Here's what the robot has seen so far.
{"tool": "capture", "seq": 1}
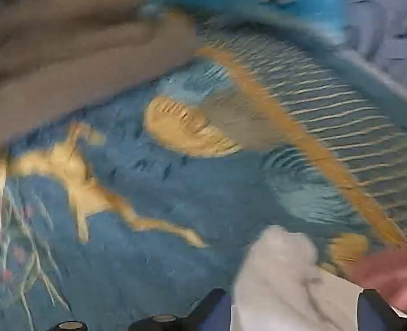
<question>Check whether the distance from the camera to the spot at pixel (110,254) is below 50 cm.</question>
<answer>yes</answer>
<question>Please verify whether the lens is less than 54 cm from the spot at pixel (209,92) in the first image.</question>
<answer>yes</answer>
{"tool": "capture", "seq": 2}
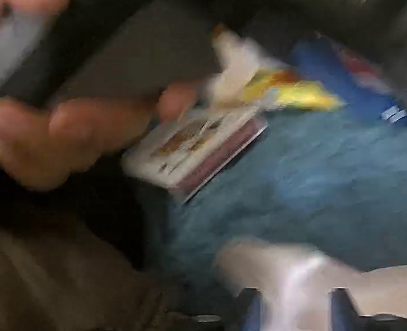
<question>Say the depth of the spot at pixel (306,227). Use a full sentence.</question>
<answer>Seen from the camera, the spot at pixel (306,227) lies at a depth of 23.8 cm.</answer>
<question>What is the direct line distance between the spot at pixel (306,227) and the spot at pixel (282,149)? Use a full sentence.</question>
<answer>The real-world distance between the spot at pixel (306,227) and the spot at pixel (282,149) is approximately 6.8 cm.</answer>
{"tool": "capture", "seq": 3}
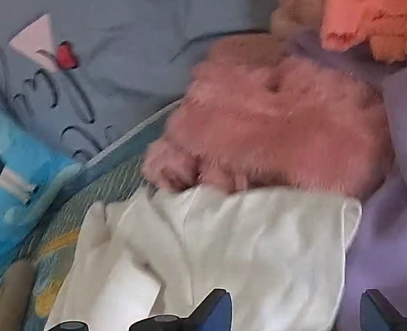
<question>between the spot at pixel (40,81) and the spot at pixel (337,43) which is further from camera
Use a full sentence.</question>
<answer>In terms of distance to the camera, between the spot at pixel (40,81) and the spot at pixel (337,43) the larger belongs to the spot at pixel (40,81).</answer>
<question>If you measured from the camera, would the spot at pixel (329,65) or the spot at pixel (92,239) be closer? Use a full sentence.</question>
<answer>The spot at pixel (329,65) and the spot at pixel (92,239) differ in depth, and the closer of them is the spot at pixel (329,65).</answer>
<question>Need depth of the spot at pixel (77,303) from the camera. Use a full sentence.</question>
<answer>The distance from the camera to the spot at pixel (77,303) is 36.2 cm.</answer>
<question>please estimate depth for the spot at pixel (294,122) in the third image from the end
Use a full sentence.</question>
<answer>The depth of the spot at pixel (294,122) in the third image from the end is 41.6 cm.</answer>
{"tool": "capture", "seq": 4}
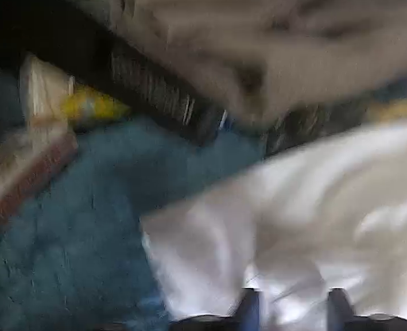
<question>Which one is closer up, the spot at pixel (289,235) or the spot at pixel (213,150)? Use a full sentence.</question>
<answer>Between the spot at pixel (213,150) and the spot at pixel (289,235), the nearer to the camera turns out to be the spot at pixel (289,235).</answer>
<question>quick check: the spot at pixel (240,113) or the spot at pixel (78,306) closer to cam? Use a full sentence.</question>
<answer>Of the two, the spot at pixel (240,113) and the spot at pixel (78,306), the one nearest the camera is the spot at pixel (78,306).</answer>
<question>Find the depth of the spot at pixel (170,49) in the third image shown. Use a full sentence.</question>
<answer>Measured from the camera, the spot at pixel (170,49) in the third image shown is 61.9 cm away.</answer>
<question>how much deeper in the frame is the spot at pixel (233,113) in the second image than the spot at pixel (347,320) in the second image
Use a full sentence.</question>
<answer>The front-to-back separation from the spot at pixel (347,320) in the second image back to the spot at pixel (233,113) in the second image is 22.5 cm.</answer>
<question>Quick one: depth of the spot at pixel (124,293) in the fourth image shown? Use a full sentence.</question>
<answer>The camera's distance to the spot at pixel (124,293) in the fourth image shown comes out to 21.0 cm.</answer>
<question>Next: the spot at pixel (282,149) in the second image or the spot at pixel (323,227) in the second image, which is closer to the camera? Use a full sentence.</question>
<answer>Of the two, the spot at pixel (282,149) in the second image and the spot at pixel (323,227) in the second image, the one nearest the camera is the spot at pixel (323,227) in the second image.</answer>
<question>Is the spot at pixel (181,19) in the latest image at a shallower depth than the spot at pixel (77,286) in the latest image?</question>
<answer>no</answer>
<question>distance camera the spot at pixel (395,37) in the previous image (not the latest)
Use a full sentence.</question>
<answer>The spot at pixel (395,37) in the previous image (not the latest) lies at roughly 28.3 cm from the camera.</answer>
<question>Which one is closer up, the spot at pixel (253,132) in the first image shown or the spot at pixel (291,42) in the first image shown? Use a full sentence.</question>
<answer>The nearer to the camera, of the spot at pixel (253,132) in the first image shown and the spot at pixel (291,42) in the first image shown, is the spot at pixel (253,132) in the first image shown.</answer>
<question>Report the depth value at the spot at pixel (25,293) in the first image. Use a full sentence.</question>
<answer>The range from the camera to the spot at pixel (25,293) in the first image is 25.2 cm.</answer>
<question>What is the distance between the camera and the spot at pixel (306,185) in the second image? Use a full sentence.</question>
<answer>The estimated depth of the spot at pixel (306,185) in the second image from the camera is 26.1 cm.</answer>
